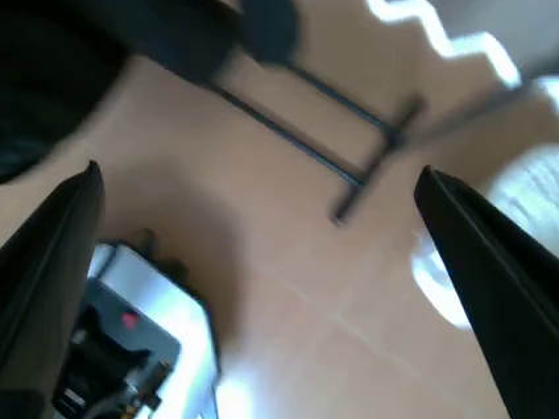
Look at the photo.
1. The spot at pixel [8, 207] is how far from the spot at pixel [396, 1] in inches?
48.3 inches
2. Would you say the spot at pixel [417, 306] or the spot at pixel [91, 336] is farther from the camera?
the spot at pixel [417, 306]
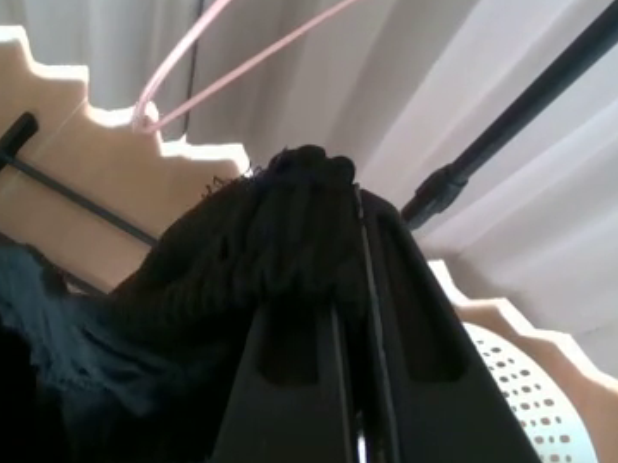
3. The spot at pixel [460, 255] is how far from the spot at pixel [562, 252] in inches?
9.9 inches
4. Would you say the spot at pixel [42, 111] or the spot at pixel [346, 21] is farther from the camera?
the spot at pixel [42, 111]
